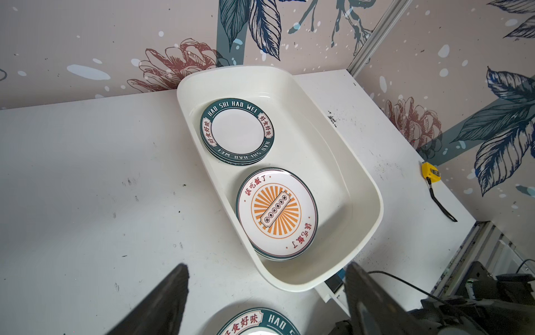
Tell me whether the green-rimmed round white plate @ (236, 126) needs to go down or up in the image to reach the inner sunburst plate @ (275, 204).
down
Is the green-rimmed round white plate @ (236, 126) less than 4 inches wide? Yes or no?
No
